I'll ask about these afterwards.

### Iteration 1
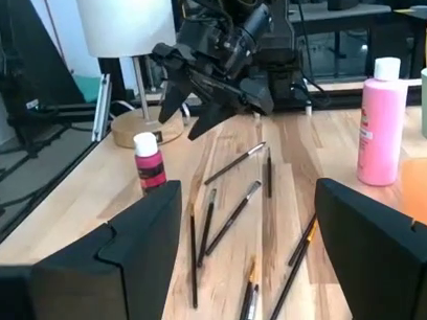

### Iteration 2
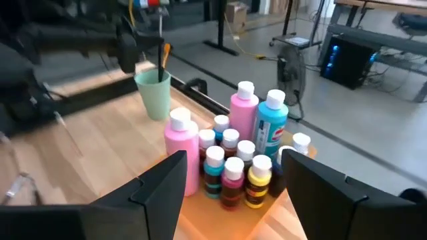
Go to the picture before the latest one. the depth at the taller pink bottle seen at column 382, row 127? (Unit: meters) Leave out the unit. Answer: 0.412
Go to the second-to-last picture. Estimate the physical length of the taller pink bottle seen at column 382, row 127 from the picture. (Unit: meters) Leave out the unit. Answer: 0.166
